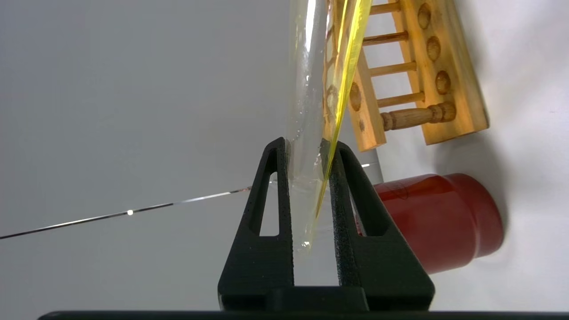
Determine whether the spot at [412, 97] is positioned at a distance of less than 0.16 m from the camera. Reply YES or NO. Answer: NO
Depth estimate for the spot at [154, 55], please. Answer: 429 mm
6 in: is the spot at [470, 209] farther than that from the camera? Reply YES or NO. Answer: YES
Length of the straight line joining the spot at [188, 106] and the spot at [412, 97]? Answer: 308 mm
